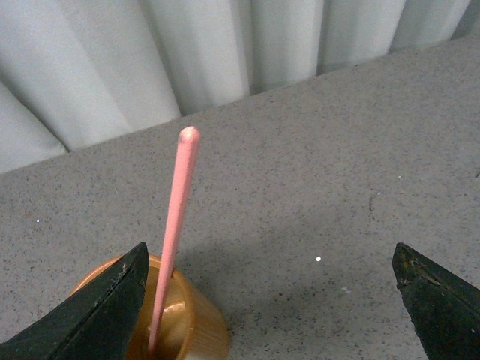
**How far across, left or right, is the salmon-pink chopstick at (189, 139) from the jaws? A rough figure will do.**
Something like 3 cm left.

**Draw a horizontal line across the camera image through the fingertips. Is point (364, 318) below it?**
Yes.

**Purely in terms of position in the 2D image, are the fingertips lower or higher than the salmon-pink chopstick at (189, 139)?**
In the 2D image, the fingertips appear lower than the salmon-pink chopstick at (189, 139).

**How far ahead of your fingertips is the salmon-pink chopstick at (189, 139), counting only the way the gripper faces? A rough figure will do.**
Roughly 3 cm.

